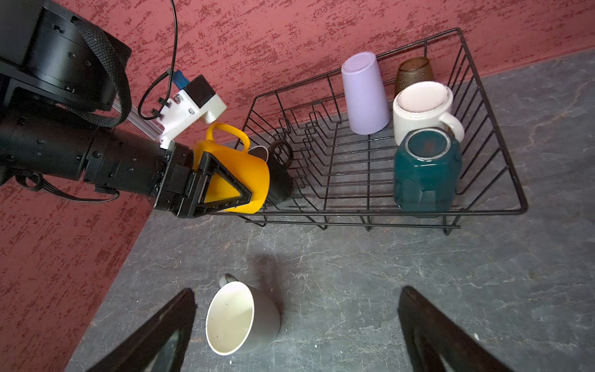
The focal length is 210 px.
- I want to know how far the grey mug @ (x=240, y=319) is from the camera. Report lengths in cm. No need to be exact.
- About 33 centimeters.
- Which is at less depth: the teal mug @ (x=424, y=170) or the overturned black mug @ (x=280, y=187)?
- The teal mug.
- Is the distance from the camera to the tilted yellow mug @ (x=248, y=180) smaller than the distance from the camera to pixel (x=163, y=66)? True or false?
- True.
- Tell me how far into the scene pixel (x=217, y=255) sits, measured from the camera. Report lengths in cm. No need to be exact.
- About 49 centimeters.
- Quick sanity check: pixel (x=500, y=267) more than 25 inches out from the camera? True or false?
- False.
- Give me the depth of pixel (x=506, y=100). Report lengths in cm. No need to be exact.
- About 38 centimeters.
